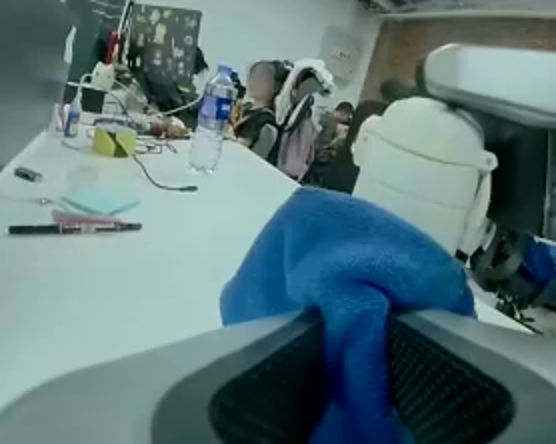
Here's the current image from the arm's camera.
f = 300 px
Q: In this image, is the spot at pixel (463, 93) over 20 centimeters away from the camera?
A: No
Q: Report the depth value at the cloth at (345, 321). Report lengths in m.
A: The cloth at (345, 321) sits about 0.093 meters away.
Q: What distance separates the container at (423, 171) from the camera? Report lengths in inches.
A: I'd say 5.0 inches.
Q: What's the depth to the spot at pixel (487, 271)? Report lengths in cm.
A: Roughly 134.0 centimeters.
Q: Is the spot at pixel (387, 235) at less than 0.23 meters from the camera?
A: Yes
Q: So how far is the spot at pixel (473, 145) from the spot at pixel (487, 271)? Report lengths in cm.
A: About 159.2 centimeters, straight-line.
